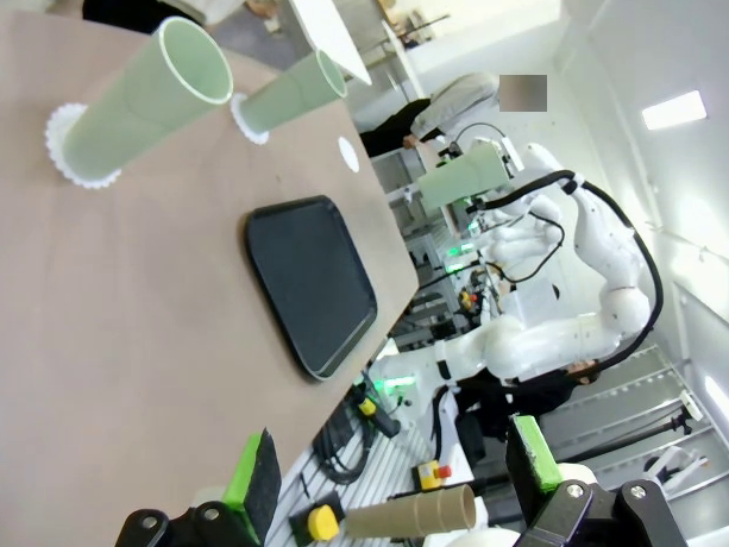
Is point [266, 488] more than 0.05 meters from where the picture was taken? Yes.
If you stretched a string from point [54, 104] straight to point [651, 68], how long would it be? 3.76 meters.
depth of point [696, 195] 2.70 meters.
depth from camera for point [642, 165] 3.50 meters.
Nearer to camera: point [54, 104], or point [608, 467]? Point [54, 104].
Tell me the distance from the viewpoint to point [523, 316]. 2.56 meters.
